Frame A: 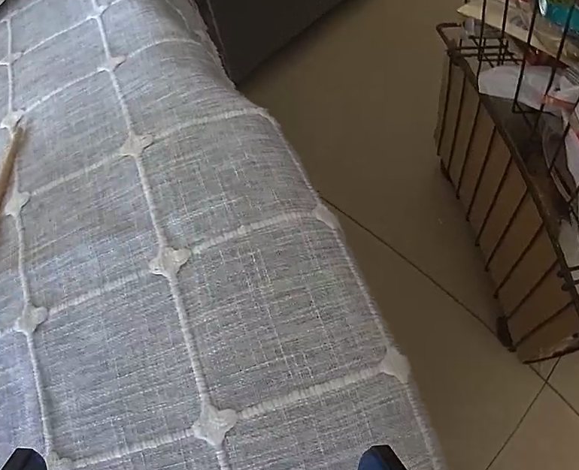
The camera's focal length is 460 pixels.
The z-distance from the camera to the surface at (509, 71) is 31 cm.
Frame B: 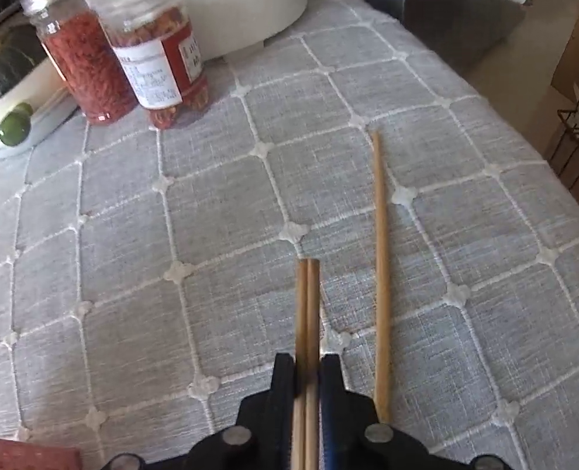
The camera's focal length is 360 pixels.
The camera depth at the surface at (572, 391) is 14 cm.
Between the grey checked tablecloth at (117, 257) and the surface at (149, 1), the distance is 17 cm.
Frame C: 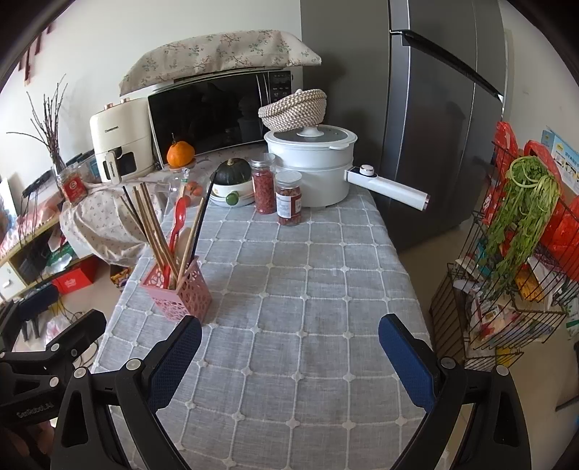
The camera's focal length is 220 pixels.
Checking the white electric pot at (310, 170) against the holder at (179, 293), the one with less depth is the holder.
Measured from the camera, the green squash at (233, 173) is 55 cm away.
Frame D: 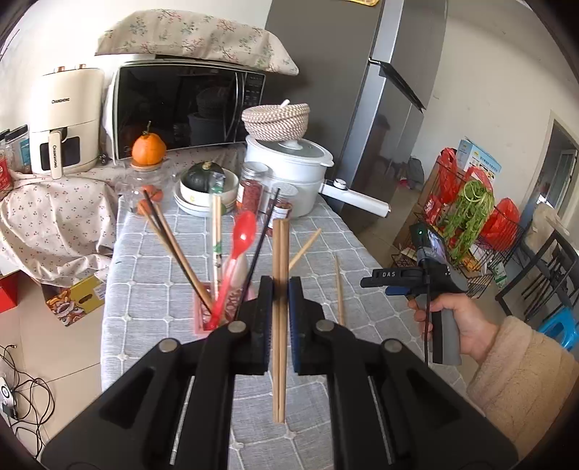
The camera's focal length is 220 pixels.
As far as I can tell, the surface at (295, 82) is 72 cm from the camera.
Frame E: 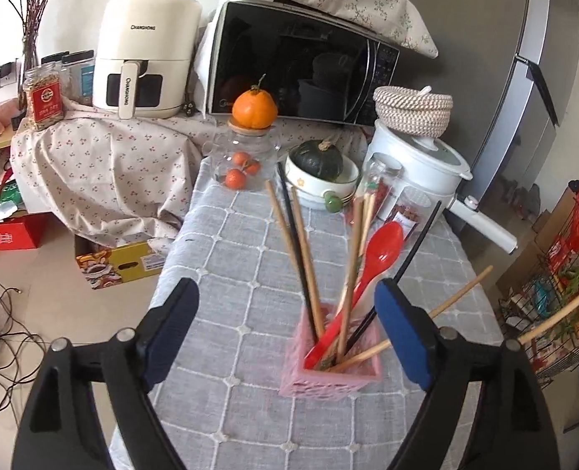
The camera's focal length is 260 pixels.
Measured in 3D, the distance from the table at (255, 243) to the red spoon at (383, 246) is 25 cm.
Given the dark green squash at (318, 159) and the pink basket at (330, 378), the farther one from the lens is the dark green squash.
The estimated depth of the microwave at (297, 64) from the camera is 46 cm.
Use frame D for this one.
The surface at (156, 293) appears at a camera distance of 33 cm.
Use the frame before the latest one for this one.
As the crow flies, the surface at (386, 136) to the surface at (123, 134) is 86 cm.
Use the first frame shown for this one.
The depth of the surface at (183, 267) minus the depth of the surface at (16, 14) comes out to -12 cm.
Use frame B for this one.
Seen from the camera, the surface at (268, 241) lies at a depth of 21 cm.
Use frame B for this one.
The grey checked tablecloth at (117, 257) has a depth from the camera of 22 cm.
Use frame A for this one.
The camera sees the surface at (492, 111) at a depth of 35 cm.
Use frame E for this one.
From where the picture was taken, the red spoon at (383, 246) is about 19 cm away.
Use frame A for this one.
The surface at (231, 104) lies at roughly 23 cm from the camera.
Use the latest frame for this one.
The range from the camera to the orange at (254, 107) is 39 cm.
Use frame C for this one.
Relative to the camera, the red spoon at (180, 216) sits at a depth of 28 cm.
